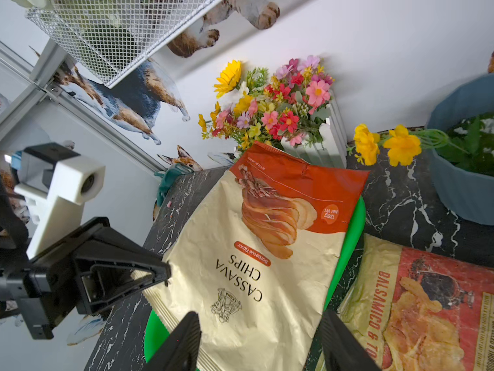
Q: Where would you grab the green basket near (x=156, y=332), its left or right side, to pull it out toward the nearest side edge of the image?
A: Left
Q: With the camera turning rightward, would whatever is at the centre of the current view leave the shot earlier or later than the green basket near (x=156, y=332)?
A: Later
Q: Swinging the camera right or left would put the blue-grey pot near (x=488, y=200) closer to the centre of view. Which is it?
A: Right
